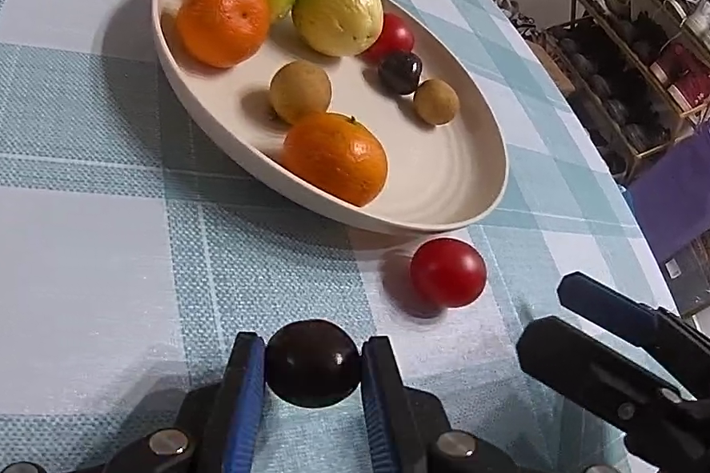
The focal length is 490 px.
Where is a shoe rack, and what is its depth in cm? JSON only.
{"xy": [676, 31], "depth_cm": 138.3}
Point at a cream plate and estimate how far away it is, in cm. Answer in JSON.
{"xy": [455, 192], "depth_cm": 26.8}
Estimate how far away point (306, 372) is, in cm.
12.8
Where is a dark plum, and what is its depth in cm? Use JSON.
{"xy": [312, 365], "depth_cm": 12.8}
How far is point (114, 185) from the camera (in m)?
0.178
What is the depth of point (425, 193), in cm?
26.2
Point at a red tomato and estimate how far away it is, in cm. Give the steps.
Location: (448, 270)
Opposite edges: (442, 238), (452, 308)
Apparent size = √((452 − 442)² + (308 − 238)²) = 71 px
Physical size ≈ 3.2 cm
Distance from the camera = focal length × physical size ÷ apparent size = 490 × 3.2 ÷ 71 = 22.1 cm
